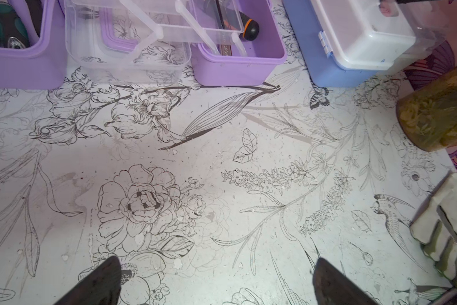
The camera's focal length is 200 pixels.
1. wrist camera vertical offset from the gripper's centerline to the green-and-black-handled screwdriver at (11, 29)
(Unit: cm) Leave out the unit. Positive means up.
11.4
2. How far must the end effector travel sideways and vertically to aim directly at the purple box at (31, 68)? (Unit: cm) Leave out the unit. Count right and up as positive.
[-22.3, 7.2]
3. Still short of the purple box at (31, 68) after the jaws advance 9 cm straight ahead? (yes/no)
Yes
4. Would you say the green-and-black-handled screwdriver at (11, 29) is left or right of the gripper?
left
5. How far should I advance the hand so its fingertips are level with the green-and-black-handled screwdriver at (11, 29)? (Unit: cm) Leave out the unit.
24.6
